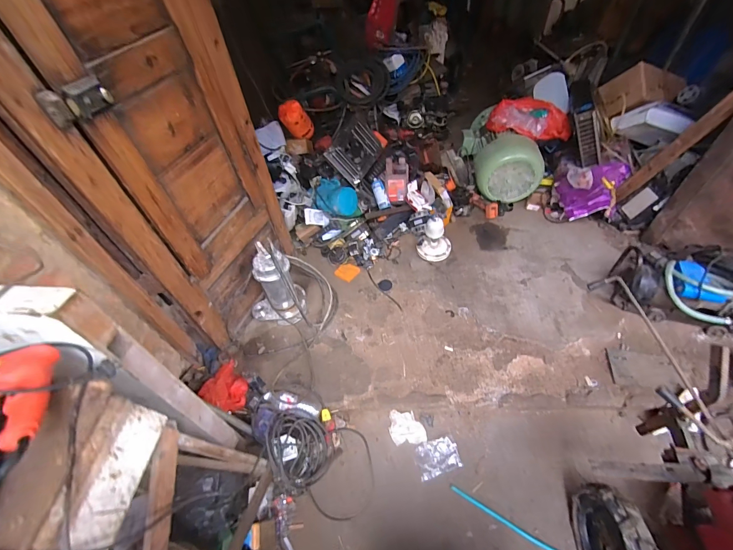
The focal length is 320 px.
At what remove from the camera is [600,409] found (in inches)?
47.16

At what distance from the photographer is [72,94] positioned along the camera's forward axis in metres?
0.665

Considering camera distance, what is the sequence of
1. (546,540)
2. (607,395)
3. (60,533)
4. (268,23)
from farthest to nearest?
1. (268,23)
2. (607,395)
3. (546,540)
4. (60,533)

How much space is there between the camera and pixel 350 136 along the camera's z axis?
168.5 centimetres

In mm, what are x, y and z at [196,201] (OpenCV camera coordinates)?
(-565, -242, 1070)

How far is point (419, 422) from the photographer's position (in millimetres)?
1249

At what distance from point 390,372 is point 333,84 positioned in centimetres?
192.1

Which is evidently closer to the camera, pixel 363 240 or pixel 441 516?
pixel 441 516

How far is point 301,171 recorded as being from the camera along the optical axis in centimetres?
180.2

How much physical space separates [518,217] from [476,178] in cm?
32.5

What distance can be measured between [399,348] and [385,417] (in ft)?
0.930

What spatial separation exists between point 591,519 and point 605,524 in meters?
0.102

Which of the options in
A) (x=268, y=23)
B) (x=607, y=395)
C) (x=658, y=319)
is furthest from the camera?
(x=268, y=23)

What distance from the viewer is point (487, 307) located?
1.488 meters

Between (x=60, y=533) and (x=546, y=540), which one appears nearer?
(x=60, y=533)

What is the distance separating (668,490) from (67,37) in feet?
6.895

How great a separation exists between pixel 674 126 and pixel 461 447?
5.769 feet

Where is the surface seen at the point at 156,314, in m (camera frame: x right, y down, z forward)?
(-0.760, 0.143, 1.168)

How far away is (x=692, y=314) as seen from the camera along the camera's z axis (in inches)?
49.11

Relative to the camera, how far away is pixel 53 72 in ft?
2.158

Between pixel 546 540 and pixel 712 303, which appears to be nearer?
pixel 546 540

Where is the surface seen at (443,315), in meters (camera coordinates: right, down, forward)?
(0.353, 0.188, 1.489)

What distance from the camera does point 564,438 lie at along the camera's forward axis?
3.793 feet
